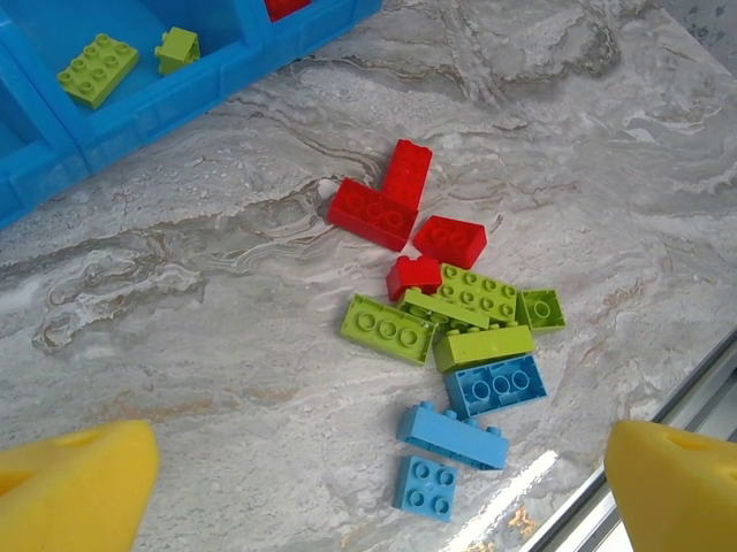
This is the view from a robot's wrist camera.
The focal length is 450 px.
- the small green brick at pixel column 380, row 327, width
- 0.034 metres, roughly.
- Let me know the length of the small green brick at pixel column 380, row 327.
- It's 0.064 metres long.
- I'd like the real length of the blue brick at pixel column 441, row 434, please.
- It comes to about 0.068 metres.
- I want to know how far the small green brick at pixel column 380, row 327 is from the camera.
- Close to 0.319 metres.
